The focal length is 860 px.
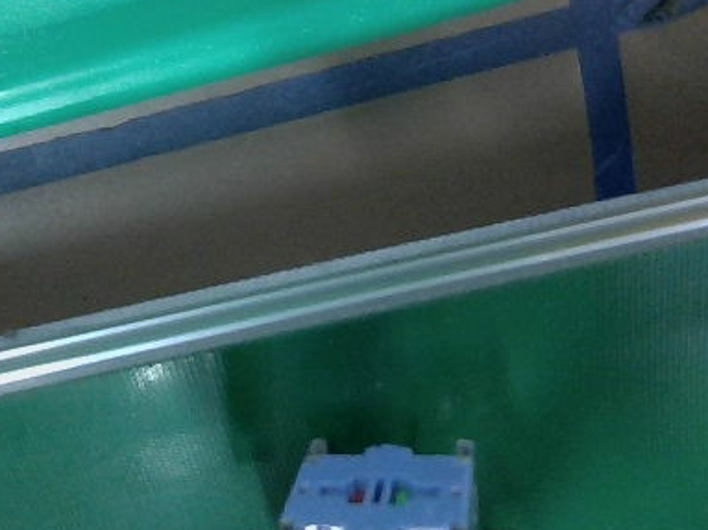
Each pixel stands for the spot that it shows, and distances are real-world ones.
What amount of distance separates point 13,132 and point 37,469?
7.2cm

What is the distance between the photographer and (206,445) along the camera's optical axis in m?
0.156

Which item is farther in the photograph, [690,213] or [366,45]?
[366,45]

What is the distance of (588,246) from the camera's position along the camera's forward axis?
0.152 m

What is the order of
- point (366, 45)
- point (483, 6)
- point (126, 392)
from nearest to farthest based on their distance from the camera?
point (126, 392) < point (483, 6) < point (366, 45)

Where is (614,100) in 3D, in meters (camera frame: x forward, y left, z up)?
(0.215, -0.064, 0.040)

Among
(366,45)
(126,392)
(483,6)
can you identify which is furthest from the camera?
(366,45)

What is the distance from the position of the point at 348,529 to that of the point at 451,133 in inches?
4.34

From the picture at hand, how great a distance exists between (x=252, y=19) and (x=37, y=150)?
6.5 cm

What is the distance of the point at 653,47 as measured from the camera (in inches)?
8.36

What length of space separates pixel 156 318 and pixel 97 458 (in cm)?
2.8

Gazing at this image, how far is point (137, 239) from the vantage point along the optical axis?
0.213m

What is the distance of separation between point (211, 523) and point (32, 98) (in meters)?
0.094

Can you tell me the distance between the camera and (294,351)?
15.2cm

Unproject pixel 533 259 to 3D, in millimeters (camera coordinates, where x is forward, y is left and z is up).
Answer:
(152, -31, 1)

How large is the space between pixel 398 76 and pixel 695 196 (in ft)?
0.249

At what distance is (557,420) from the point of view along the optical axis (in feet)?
0.526

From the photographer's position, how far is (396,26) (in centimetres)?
18.0

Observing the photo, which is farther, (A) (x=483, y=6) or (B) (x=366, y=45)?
(B) (x=366, y=45)

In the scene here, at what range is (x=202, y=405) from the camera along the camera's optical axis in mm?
154

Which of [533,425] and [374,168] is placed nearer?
[533,425]

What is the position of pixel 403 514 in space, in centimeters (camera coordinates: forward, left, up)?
(13.7, -0.8, -4.0)

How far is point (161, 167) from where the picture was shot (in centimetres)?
20.9
